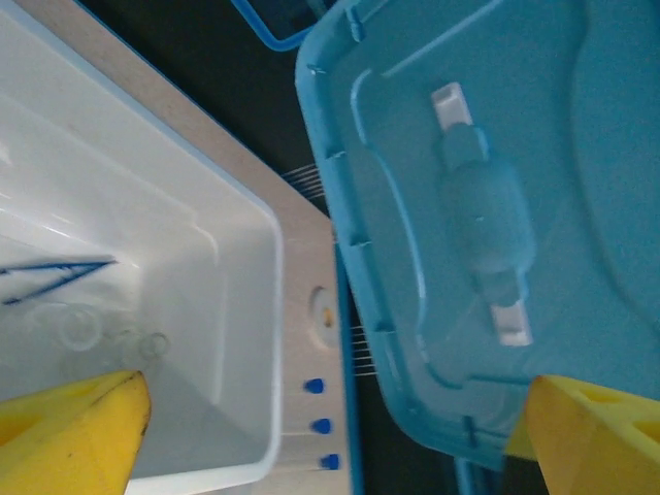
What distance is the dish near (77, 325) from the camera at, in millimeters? 357 millimeters.
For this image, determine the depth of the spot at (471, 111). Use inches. 9.4 inches.
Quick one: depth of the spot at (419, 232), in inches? 11.1 inches.
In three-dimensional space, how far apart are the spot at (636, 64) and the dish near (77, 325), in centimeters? 43.6 centimeters.
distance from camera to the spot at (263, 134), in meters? 0.716 meters.
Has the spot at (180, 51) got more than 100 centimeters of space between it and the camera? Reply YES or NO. NO.
